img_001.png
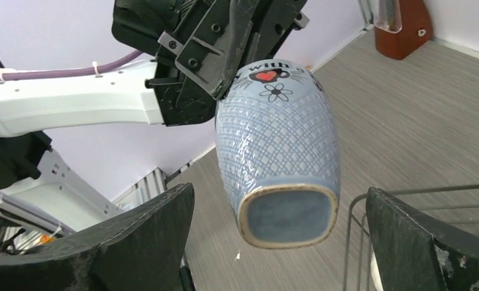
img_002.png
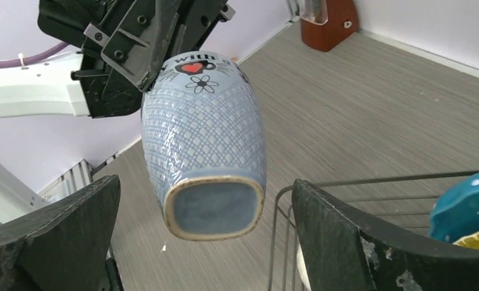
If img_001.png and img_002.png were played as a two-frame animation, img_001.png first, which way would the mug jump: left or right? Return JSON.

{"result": "left"}

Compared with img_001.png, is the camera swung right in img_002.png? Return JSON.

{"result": "yes"}

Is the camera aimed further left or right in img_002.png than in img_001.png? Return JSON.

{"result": "right"}

